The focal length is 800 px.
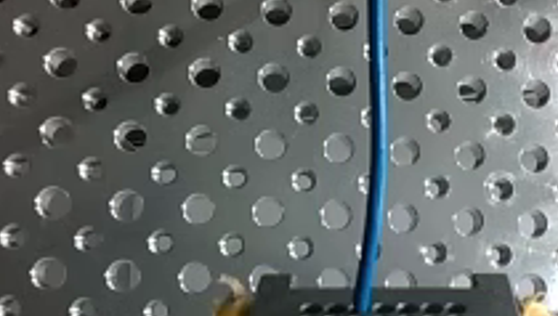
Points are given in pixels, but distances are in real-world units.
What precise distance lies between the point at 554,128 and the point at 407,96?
0.046 m

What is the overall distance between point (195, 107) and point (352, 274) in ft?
0.220

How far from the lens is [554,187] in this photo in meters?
0.238

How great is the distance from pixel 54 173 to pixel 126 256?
0.031 m

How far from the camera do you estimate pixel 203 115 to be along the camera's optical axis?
0.239 metres

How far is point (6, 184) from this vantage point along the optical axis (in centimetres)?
23.6

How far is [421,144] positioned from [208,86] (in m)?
0.066

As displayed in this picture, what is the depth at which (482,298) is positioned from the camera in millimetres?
122

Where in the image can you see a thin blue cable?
(375,131)

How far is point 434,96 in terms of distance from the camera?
24.1cm

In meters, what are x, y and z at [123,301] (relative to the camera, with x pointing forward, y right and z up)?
(0.231, -0.044, -0.041)

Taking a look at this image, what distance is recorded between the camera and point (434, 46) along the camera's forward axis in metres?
0.243

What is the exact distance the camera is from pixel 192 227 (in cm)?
23.5

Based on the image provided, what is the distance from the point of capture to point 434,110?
0.240m

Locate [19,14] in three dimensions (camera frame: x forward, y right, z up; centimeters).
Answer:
(24.3, -7.3, 4.0)
